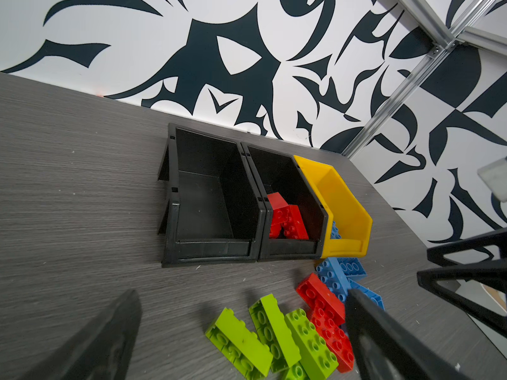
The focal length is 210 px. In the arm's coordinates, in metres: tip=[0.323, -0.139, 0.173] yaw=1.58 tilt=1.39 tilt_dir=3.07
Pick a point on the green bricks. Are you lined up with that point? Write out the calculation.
Green bricks: pixel (239, 339)
Going straight down, the gripper lands: below the image
Offset right in the image ≈ 0.064 m
Offset up in the image ≈ 0.034 m
Image right, in the arm's axes = (cos(yaw), sin(yaw)) = (cos(1.58), sin(1.58)) = (-0.009, 1.000)
Image up, in the arm's axes = (-sin(yaw), cos(yaw)) = (-1.000, -0.009)
Move = offset right * image right + offset up * image up = 0.064 * (-0.009, 1.000) + 0.034 * (-1.000, -0.009) = (-0.035, 0.064) m
New position = tip + move = (0.323, -0.139) + (-0.035, 0.064) = (0.288, -0.075) m
Distance to move = sqrt((-0.035)^2 + 0.064^2) = 0.073 m
Lined up (within 0.02 m)? 0.073 >= 0.02, so no
